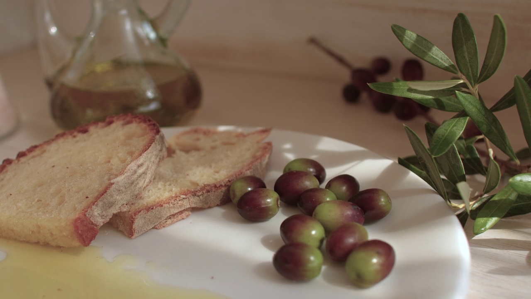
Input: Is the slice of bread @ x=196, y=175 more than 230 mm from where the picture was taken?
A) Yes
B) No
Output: A) Yes
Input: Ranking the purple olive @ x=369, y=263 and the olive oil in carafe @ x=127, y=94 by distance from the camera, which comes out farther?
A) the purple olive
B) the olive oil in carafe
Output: B) the olive oil in carafe
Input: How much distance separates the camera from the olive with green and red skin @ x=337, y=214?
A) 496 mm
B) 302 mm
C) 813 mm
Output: B) 302 mm
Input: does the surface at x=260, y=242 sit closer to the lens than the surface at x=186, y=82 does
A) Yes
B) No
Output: A) Yes
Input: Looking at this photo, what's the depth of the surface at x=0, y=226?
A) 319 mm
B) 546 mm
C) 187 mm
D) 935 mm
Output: A) 319 mm
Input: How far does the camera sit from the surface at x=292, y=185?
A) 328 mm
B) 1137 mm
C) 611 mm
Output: A) 328 mm
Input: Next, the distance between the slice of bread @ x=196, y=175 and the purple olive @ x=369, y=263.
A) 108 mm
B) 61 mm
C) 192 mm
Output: A) 108 mm
